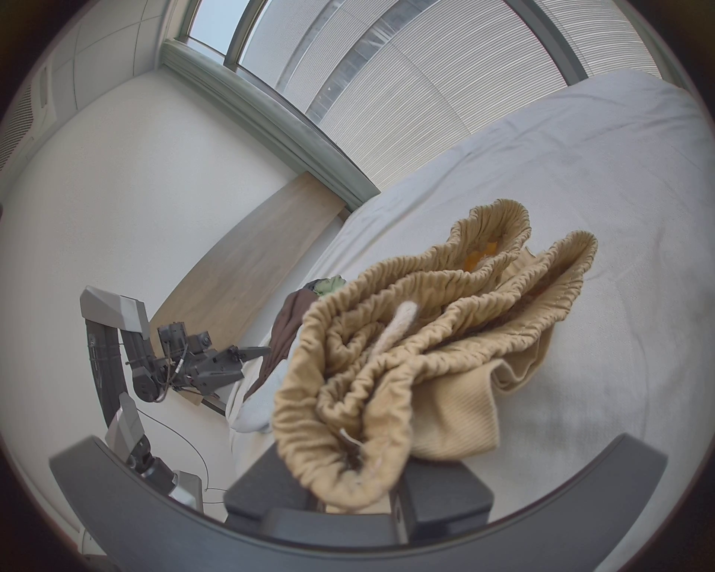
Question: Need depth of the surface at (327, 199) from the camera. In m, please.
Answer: About 1.278 meters from the camera.

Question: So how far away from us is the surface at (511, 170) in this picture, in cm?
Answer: Around 29.0 centimeters.

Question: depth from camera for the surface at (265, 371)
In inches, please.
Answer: About 18.5 inches.

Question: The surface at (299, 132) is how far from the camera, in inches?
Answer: It's 38.6 inches away.

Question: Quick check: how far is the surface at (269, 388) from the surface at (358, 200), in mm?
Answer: My estimate is 1253 millimeters.

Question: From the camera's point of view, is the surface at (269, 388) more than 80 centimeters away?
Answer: No

